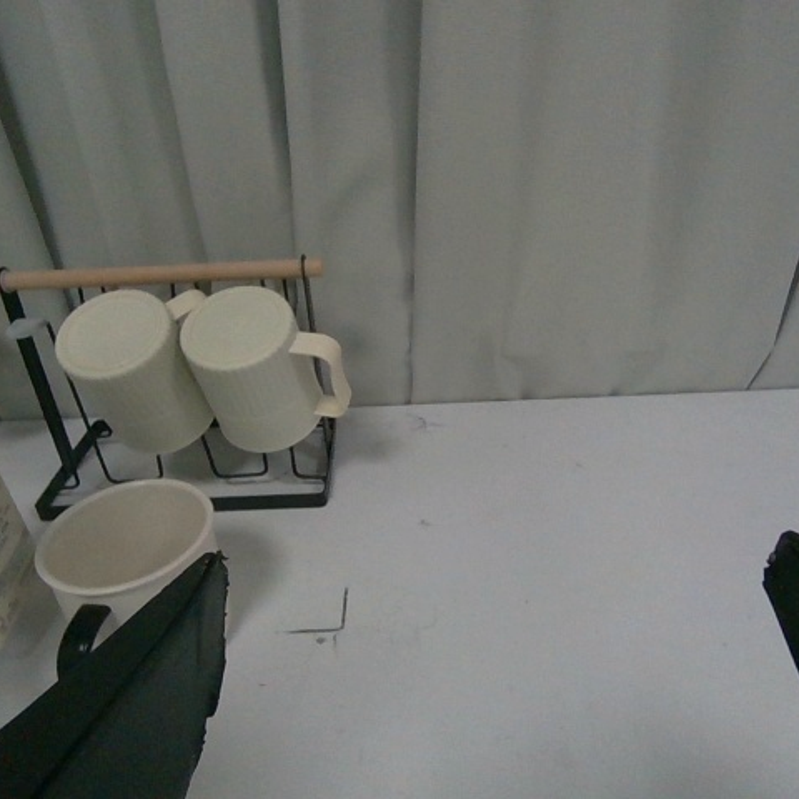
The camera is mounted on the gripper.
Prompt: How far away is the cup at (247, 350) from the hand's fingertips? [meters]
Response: 0.340

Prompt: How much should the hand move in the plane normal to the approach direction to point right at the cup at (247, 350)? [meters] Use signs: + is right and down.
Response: (-0.115, 0.107)

